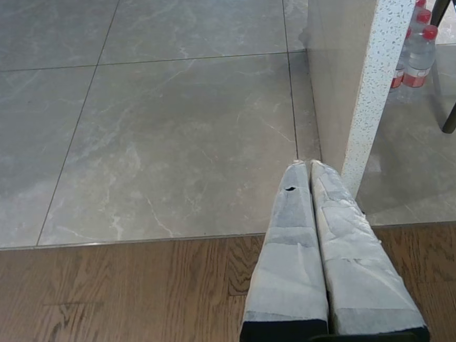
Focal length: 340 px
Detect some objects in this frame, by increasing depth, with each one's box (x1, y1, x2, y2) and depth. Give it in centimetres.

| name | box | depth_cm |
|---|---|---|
| clear plastic bottle | [410, 8, 431, 31] | 83.7 |
| clear plastic bottle | [403, 25, 438, 87] | 84.6 |
| clear plastic bottle | [390, 27, 411, 91] | 89.5 |

